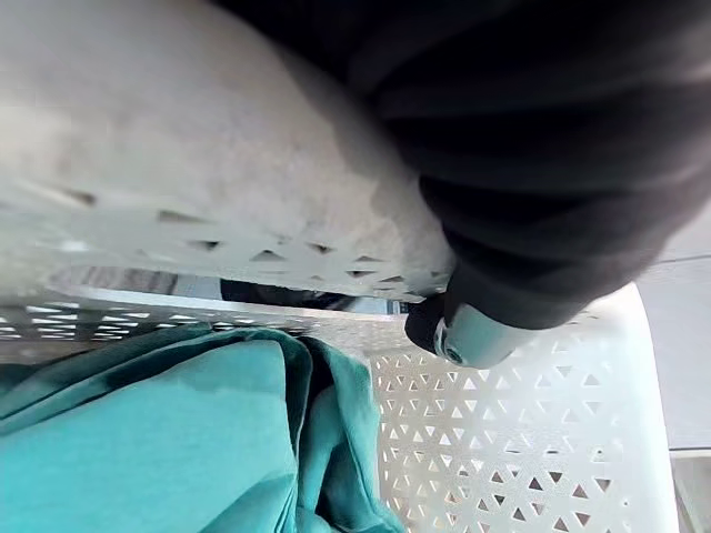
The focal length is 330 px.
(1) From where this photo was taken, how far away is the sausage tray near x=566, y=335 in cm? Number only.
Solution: not in the image
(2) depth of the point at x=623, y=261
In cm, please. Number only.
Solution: 5.6
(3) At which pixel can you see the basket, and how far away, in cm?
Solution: x=201, y=133, 4.8 cm
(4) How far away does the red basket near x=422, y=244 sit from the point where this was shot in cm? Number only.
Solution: no red basket in this image
